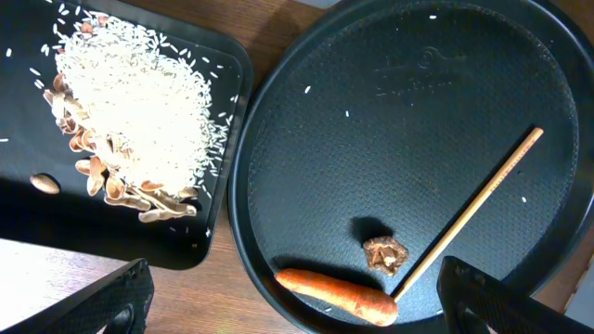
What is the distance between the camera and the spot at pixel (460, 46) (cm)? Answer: 26.1 centimeters.
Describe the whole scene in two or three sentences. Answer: Two dark containers sit on a brown wooden surface, seen from above. The rectangular one on the left holds a heap of white rice-like grains and brown nut-like pieces, while the round one on the right holds an orange carrot, a thin light-brown stick and a small crinkled brown item. Dark gripper fingers show at the bottom edge.
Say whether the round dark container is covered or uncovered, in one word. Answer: Uncovered
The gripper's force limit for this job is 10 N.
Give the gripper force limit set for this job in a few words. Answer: 10 N
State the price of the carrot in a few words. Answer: Can't tell from the photo.
